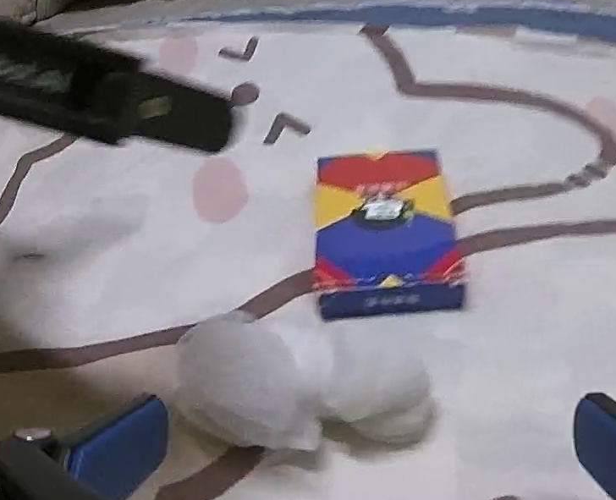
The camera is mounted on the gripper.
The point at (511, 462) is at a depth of 188 millimeters.
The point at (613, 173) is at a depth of 287 millimeters.
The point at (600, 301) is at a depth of 227 millimeters.
